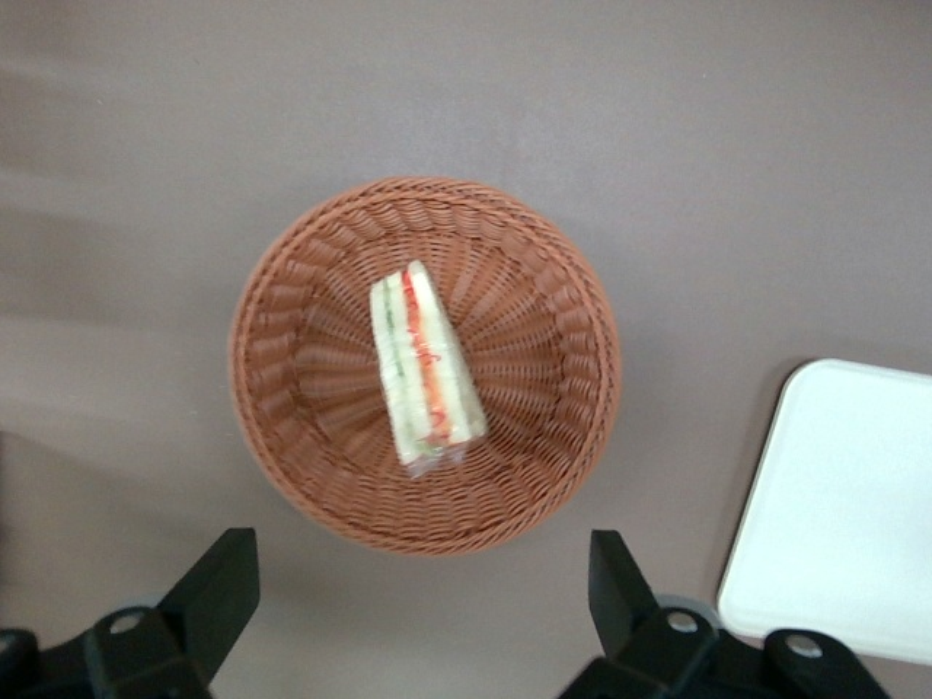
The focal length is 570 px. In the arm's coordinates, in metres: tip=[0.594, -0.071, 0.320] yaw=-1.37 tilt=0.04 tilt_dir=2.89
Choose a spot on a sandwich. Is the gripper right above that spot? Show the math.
Sandwich: at (423, 372)
Going straight down, the gripper lands at: (454, 371)
Gap right in the image ≈ -0.021 m
Gap up in the image ≈ 0.000 m
Image right, in the arm's axes = (cos(yaw), sin(yaw)) = (cos(-1.37), sin(-1.37)) = (0.199, -0.980)
Image up, in the arm's axes = (-sin(yaw), cos(yaw)) = (0.980, 0.199)
Move = gap right · image right + gap up · image up = -0.021 · (0.199, -0.980) + 0.000 · (0.980, 0.199) = (-0.004, 0.021) m
Goal = tip + move = (0.594, -0.071) + (-0.004, 0.021) = (0.590, -0.050) m
Distance to move = √((-0.004)² + 0.021²) = 0.021 m
Lined up (within 0.02 m)? 0.021 ≥ 0.02, so no
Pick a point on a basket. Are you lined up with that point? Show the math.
Basket: at (293, 423)
Going straight down, the gripper lands at: (454, 371)
Gap right in the image ≈ -0.136 m
Gap up in the image ≈ -0.059 m
Image right, in the arm's axes = (cos(yaw), sin(yaw)) = (cos(-1.37), sin(-1.37)) = (0.199, -0.980)
Image up, in the arm's axes = (-sin(yaw), cos(yaw)) = (0.980, 0.199)
Move = gap right · image right + gap up · image up = -0.136 · (0.199, -0.980) + (-0.059) · (0.980, 0.199) = (-0.085, 0.122) m
Goal = tip + move = (0.594, -0.071) + (-0.085, 0.122) = (0.509, 0.051) m
Distance to move = √((-0.085)² + 0.122²) = 0.149 m
Lined up (within 0.02 m)? 0.149 ≥ 0.02, so no
